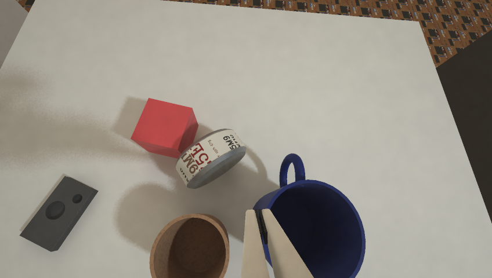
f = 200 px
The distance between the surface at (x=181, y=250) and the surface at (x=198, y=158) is 12.9 cm.
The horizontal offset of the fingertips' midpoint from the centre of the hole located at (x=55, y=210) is 23.4 cm.
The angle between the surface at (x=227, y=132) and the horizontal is 42°.
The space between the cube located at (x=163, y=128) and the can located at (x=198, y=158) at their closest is 1.1 cm.
